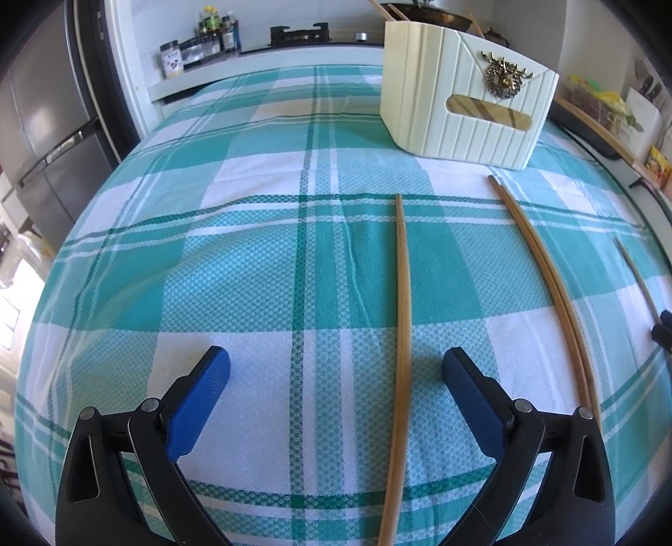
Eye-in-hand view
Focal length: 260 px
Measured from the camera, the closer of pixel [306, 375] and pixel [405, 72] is pixel [306, 375].
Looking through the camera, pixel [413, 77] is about 15.4 centimeters away.
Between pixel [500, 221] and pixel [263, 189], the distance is 18.0 centimeters.
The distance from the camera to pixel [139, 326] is 11.8 centimeters.
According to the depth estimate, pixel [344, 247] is 14.8 centimeters from the camera.
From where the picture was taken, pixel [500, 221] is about 16.3 centimeters away.
